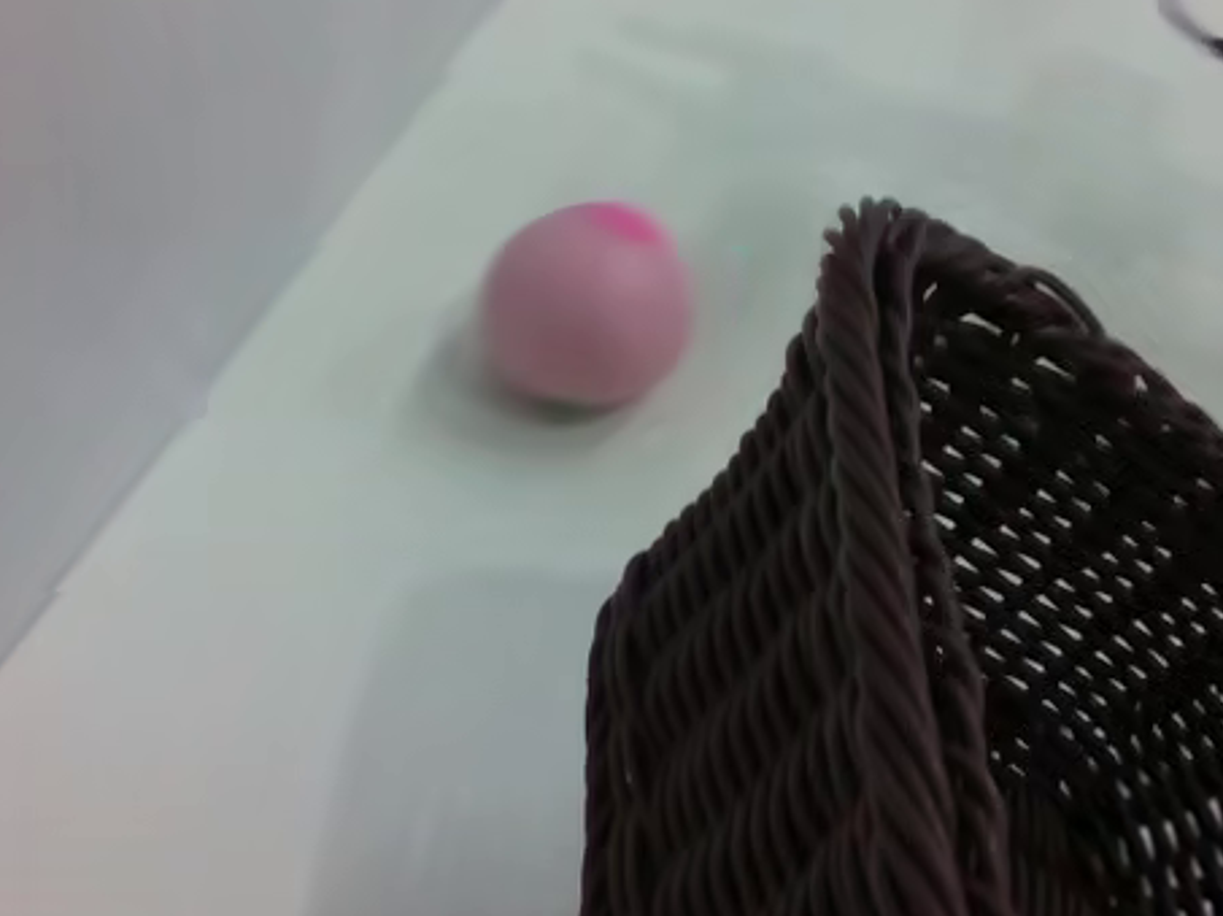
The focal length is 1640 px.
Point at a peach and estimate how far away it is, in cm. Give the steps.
Location: (584, 306)
Endpoints: (479, 306), (695, 306)
Apparent size = 695 - 479 = 216 px
True size ~ 6.6 cm
Distance from the camera = focal length * true size / apparent size = 1640 * 6.6 / 216 = 50.1 cm
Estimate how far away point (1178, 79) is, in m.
0.703
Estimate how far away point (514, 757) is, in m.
0.420
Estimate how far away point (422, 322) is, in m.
0.536
